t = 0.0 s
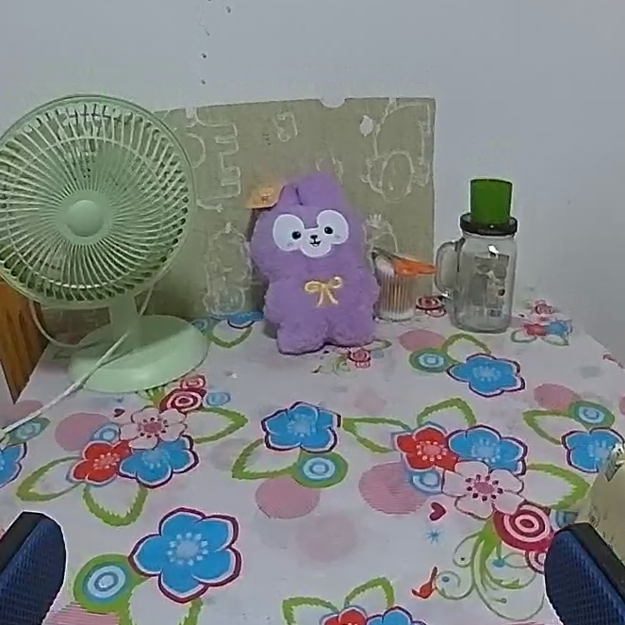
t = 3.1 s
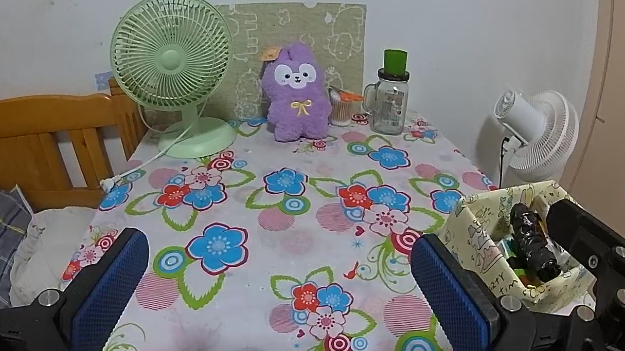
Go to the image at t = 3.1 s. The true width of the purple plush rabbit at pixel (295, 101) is five inches.
